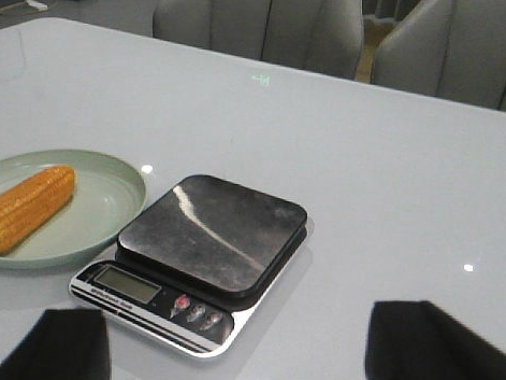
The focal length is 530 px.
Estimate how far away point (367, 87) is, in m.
0.870
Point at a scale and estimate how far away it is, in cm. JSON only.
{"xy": [189, 270], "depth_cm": 42.7}
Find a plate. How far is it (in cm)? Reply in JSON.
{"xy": [111, 193], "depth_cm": 57.3}
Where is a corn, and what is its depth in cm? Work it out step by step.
Position in the image: (3, 222)
Endpoints: (7, 190), (36, 228)
Size in the image = √((36 - 7)² + (228 - 190)²) = 48 px
True size ≈ 4.5 cm
Distance = focal length · true size / size in the image = 530 · 4.5 / 48 = 49.7 cm
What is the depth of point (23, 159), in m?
0.592
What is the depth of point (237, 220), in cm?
48.6
